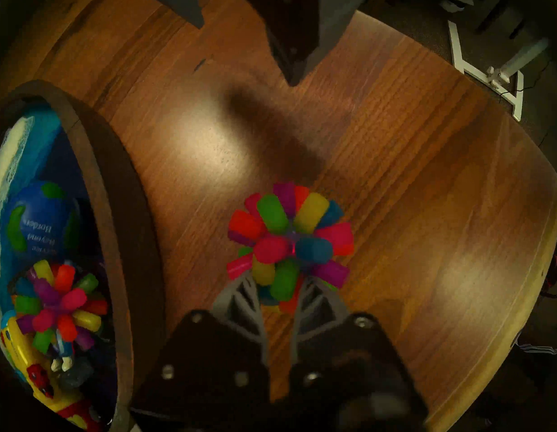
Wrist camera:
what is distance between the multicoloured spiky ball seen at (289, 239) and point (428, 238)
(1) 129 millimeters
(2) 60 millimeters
(1)
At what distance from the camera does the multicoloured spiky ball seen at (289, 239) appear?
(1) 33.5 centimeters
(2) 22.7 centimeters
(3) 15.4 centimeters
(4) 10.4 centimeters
(4)
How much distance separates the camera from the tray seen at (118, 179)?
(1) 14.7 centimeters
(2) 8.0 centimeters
(1)
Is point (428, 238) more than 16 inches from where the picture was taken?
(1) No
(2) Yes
(1)
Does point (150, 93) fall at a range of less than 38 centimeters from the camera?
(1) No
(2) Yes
(2)
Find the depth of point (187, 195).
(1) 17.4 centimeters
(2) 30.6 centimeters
(1)
